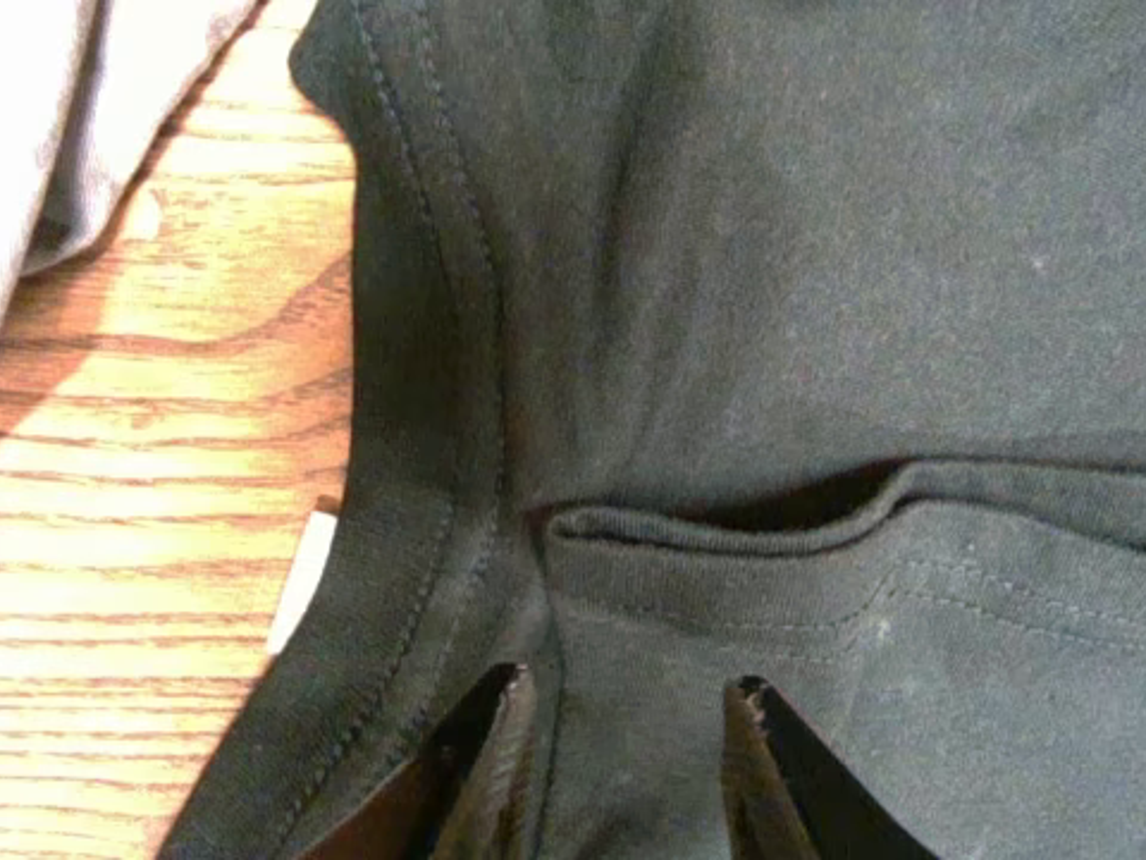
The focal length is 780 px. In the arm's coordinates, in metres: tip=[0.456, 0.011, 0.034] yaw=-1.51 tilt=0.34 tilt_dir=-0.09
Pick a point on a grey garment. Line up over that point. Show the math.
Grey garment: at (22, 115)
Where the gripper would land: (615, 610)
Offset right in the picture ≈ -0.074 m
Offset up in the picture ≈ 0.072 m
Picture right, in the arm's axes = (cos(yaw), sin(yaw)) = (cos(-1.51), sin(-1.51)) = (0.061, -0.998)
Picture up, in the arm's axes = (-sin(yaw), cos(yaw)) = (0.998, 0.061)
Move = offset right * picture right + offset up * picture up = -0.074 * (0.061, -0.998) + 0.072 * (0.998, 0.061) = (0.067, 0.078) m
Goal = tip + move = (0.456, 0.011) + (0.067, 0.078) = (0.523, 0.089) m
Distance to move = sqrt(0.067^2 + 0.078^2) = 0.103 m
Lined up already (within 0.02 m)? 0.103 >= 0.02, so no
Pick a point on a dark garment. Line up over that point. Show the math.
Dark garment: at (877, 295)
Where the gripper would land: (615, 610)
Offset right in the picture ≈ 0.041 m
Offset up in the picture ≈ 0.053 m
Picture right, in the arm's axes = (cos(yaw), sin(yaw)) = (cos(-1.51), sin(-1.51)) = (0.061, -0.998)
Picture up, in the arm's axes = (-sin(yaw), cos(yaw)) = (0.998, 0.061)
Move = offset right * picture right + offset up * picture up = 0.041 * (0.061, -0.998) + 0.053 * (0.998, 0.061) = (0.055, -0.038) m
Goal = tip + move = (0.456, 0.011) + (0.055, -0.038) = (0.511, -0.027) m
Distance to move = sqrt(0.055^2 + (-0.038)^2) = 0.067 m
Lined up already (within 0.02 m)? 0.067 >= 0.02, so no
